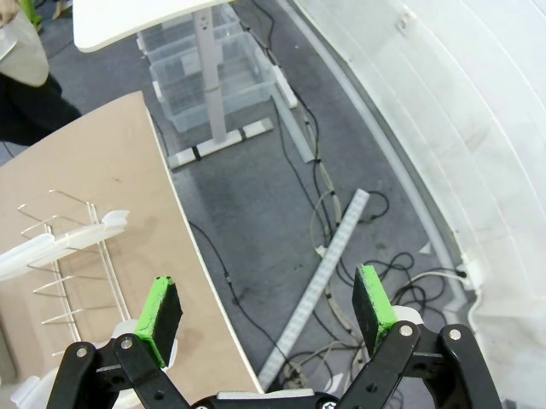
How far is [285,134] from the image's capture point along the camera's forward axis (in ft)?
4.749

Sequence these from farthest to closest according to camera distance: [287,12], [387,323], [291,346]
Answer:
[287,12] > [291,346] > [387,323]

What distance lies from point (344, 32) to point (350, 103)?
385 mm

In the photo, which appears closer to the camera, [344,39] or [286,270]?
[286,270]

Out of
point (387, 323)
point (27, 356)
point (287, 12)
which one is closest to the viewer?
point (387, 323)

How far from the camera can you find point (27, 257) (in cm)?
22.1

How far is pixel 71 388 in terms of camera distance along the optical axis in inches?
2.52

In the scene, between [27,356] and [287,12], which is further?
[287,12]

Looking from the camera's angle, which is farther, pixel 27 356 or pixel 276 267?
pixel 276 267

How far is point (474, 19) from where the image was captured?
0.694m

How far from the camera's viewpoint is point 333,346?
4.044ft

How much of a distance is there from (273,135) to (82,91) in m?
1.122

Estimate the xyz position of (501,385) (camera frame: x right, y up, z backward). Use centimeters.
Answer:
(109.9, -85.3, -102.2)

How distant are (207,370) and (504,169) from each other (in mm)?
1089

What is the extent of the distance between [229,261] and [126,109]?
932mm

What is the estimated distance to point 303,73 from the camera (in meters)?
1.544

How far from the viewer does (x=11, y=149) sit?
1.318 m

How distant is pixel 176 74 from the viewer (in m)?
1.407

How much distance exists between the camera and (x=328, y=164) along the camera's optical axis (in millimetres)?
1421

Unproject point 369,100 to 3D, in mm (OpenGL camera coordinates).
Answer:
(504, 575, -1510)

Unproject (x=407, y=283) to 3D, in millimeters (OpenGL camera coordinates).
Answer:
(613, -339, -1308)

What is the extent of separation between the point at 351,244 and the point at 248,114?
0.787 meters

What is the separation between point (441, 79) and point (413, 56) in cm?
16.5
